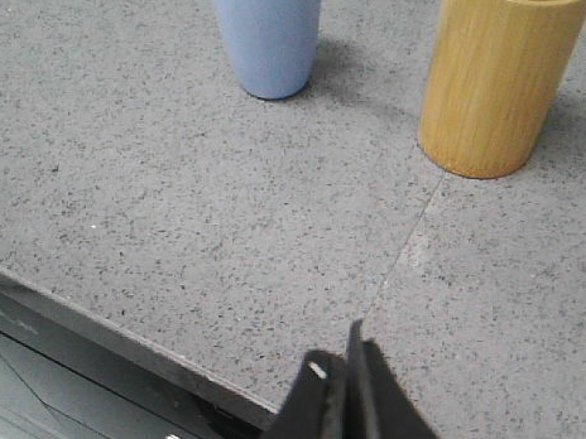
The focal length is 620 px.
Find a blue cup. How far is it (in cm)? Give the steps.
Location: (267, 9)
Endpoints: (217, 18), (317, 18)
Span in pixels = 317 - 217 = 100 px
True span: about 6.6 cm
Depth = focal length * true span / span in pixels = 620 * 6.6 / 100 = 40.9 cm
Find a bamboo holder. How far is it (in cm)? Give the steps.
Location: (531, 38)
Endpoints: (436, 43), (564, 66)
Span in pixels = sqrt((564 - 436)^2 + (66 - 43)^2) = 130 px
True span: about 7.3 cm
Depth = focal length * true span / span in pixels = 620 * 7.3 / 130 = 34.8 cm
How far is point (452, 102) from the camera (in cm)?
37.9
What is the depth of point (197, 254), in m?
0.373
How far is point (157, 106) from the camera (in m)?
0.457
